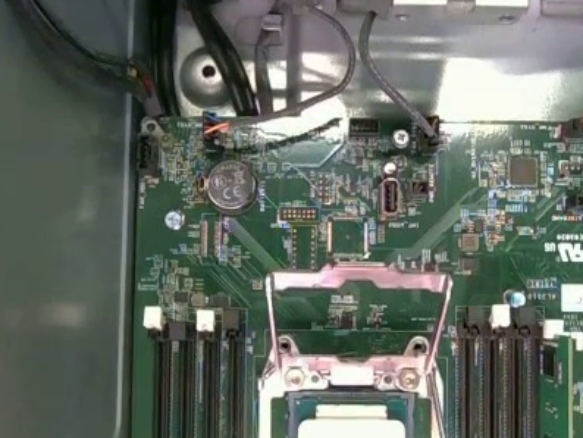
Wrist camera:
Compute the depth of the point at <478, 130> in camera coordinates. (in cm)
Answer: ~24.5 centimeters
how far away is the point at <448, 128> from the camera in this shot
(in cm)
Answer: ~24.6 centimeters
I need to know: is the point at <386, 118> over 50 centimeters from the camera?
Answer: Nope
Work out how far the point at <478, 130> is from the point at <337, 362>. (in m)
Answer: ~0.114 meters
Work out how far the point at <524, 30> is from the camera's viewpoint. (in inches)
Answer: ~10.4 inches
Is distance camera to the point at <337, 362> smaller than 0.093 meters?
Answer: Nope
